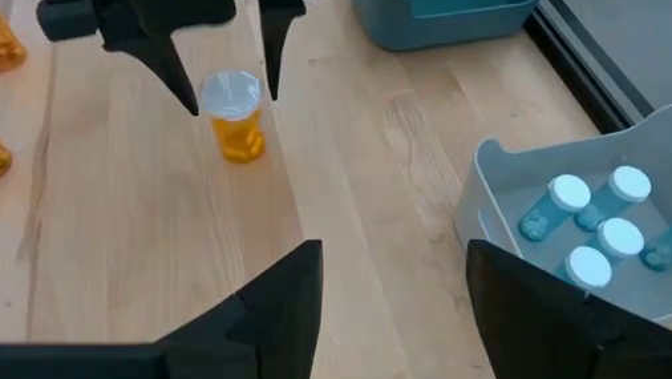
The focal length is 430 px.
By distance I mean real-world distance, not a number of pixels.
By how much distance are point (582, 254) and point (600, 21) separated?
2.053 meters

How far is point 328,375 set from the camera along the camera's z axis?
28.0cm

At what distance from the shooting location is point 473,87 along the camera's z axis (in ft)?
1.387

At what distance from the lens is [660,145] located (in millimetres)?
335

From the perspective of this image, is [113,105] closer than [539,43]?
Yes

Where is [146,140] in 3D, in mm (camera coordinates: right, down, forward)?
(-161, -42, 370)

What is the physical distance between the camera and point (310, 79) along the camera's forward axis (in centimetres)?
41.6

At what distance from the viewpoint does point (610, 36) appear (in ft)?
5.897

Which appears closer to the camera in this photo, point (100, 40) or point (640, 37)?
point (100, 40)

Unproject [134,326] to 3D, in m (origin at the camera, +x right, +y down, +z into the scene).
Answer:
(-0.133, 0.091, 0.291)

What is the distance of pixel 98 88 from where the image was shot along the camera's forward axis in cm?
39.7

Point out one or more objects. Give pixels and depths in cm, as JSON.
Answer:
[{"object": "pale bin", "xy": [670, 193], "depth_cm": 34.1}]

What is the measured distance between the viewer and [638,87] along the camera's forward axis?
1632 millimetres

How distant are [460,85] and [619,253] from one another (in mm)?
220

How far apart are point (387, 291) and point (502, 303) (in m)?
0.234

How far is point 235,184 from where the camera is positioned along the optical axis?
0.352m

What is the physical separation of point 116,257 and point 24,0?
1.079 feet

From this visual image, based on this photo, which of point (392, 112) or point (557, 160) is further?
point (392, 112)
